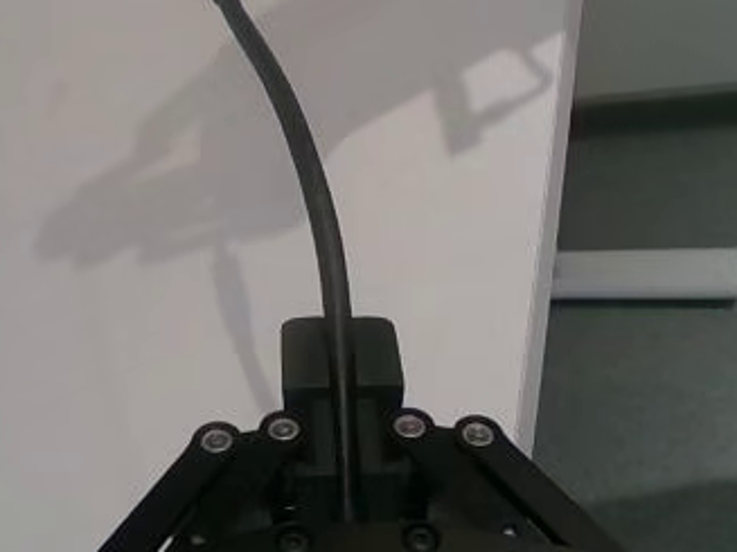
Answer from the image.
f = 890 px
Q1. The surface at 634,318 vs the surface at 55,266: is the first one nearer the camera? Reply YES or NO.
A1. NO.

Q2. The surface at 645,145 is how far from the camera? A rough figure will do.
A2. It's about 158 centimeters away.

Q3. The surface at 724,296 to the surface at 70,438, how far? A rough figure will do.
A3. Best guess: 122 centimeters.

Q4. How much distance separates the camera from the surface at 70,438? A rough figure will do.
A4. Depth: 36 centimeters.

Q5. quick check: the surface at 724,296 or the surface at 451,465 closer to cam?
A5. I'd say the surface at 451,465.

Q6. How far away from the viewer does the surface at 409,64 sit? A rough figure will do.
A6. Somewhere near 40 centimeters.

